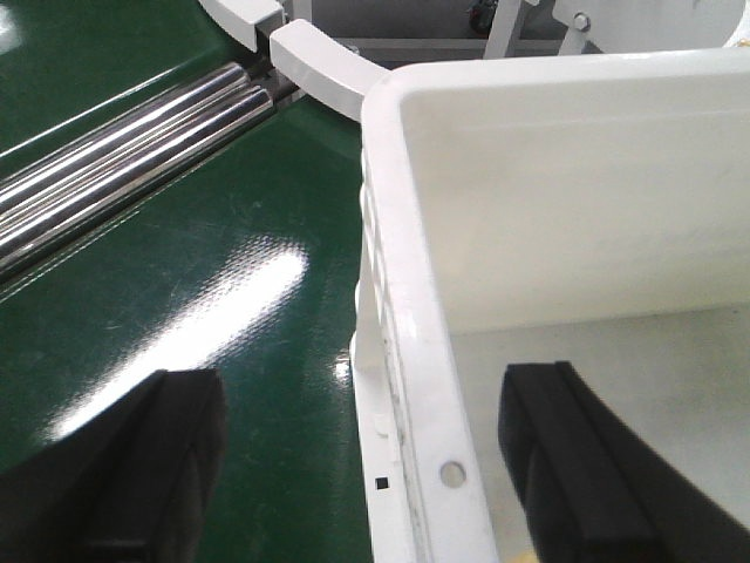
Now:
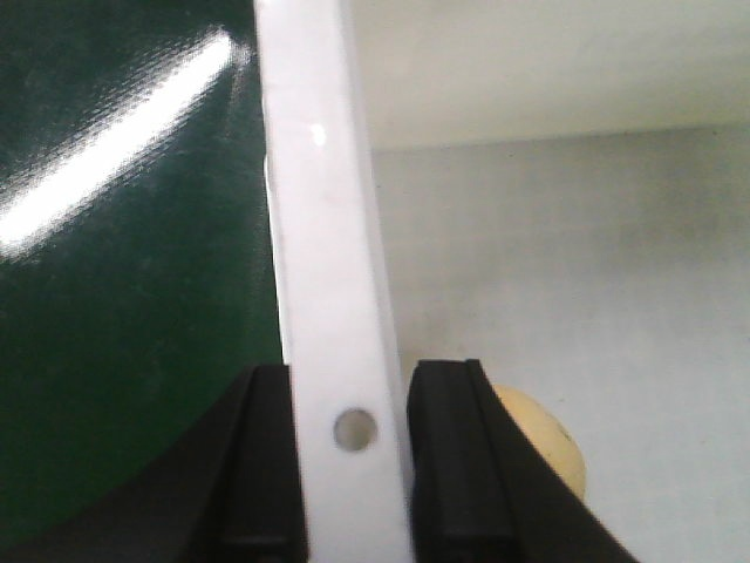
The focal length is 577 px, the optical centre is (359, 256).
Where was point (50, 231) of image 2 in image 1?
hidden
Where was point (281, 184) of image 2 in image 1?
[400, 346]
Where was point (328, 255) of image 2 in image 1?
[429, 385]
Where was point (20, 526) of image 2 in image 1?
out of view
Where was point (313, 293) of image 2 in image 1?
[422, 407]
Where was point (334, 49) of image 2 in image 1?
[425, 272]
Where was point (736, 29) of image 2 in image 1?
[717, 234]
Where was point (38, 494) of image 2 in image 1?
out of view
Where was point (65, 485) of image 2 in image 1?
out of view
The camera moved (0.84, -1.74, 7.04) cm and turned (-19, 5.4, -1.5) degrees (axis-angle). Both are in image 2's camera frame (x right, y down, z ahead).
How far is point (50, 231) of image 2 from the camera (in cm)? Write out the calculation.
In image 1: hidden, so can't triangulate
Estimated depth ≈ 30.2 cm
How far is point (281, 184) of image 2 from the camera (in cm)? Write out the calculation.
In image 1: (400, 346)
Lens distortion: small
With the camera's turn undone = (400, 346) rotated by (19, -5.4, 1.5) degrees = (345, 153)
Parallax in x = 345 - 281 = 64 px
Pixels from centre = 345 - 359 = -14 px
Depth = (focal length * move right - pixels from centre * move ahead) / parallax = (577 * 0.84 - (-14) * 7.04) / 64 = (484.68 - (-98.56)) / 64 = 583.24 / 64 = 9.1 cm
